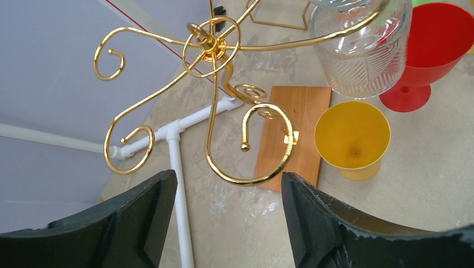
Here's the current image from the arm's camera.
From the fingertips, the distance to the gold rack located at (213,44) comes to 11.1 cm.
The straight-line distance between the gripper tips and the yellow goblet located at (352,127) is 24.9 cm.
